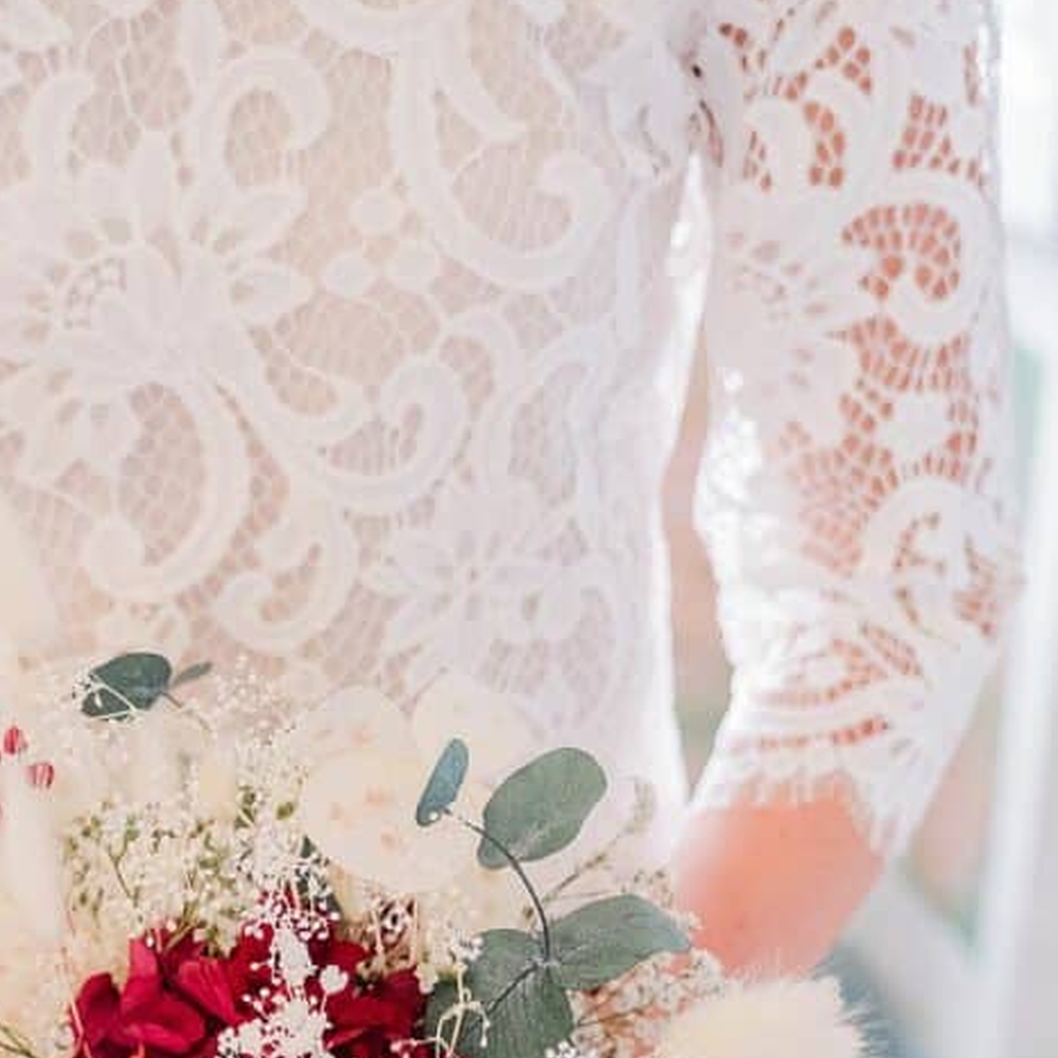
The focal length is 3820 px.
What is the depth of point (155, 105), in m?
1.125
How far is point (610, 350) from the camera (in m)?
1.166
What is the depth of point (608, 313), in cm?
115.9
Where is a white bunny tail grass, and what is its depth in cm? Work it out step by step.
Position in the image: (766, 1038)
Edge pixels: (660, 1047), (857, 1029)
Apparent span = sqrt((857 - 660)^2 + (1047 - 1029)^2) = 198 px
True span ≈ 5.0 cm
Distance from the camera = focal length * true span / apparent span = 3820 * 5.0 / 198 = 96.5 cm
